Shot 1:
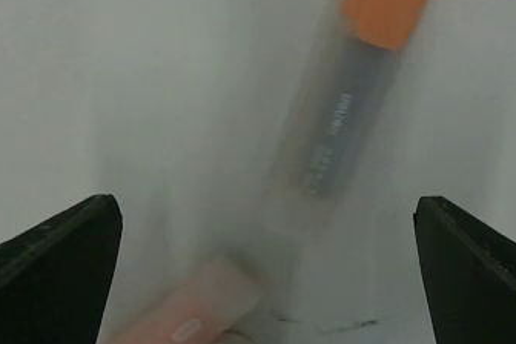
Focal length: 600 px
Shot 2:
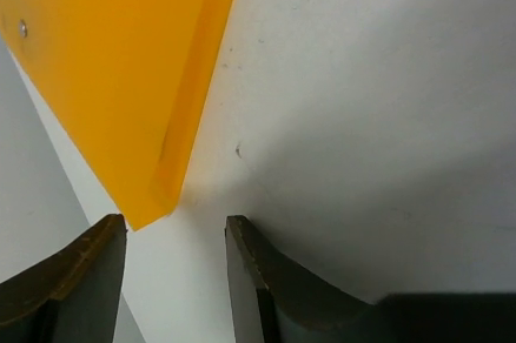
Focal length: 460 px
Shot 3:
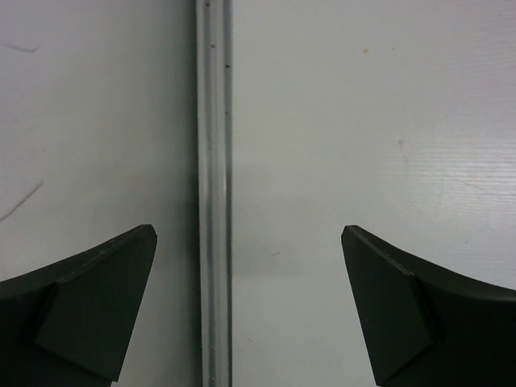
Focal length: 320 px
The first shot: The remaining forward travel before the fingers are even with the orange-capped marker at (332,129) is 3.9 cm.
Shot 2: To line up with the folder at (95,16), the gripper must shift left.
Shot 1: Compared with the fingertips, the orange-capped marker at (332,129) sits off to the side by 1.9 cm right.
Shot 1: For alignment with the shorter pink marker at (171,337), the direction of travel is left.
